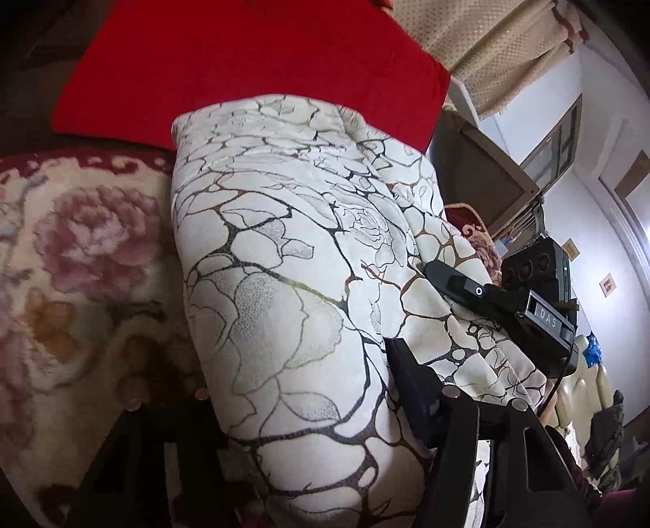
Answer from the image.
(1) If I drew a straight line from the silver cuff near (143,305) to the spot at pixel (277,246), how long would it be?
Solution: I can't find the silver cuff in this picture.
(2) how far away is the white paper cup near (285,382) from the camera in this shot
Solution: The camera can't see the white paper cup from here.
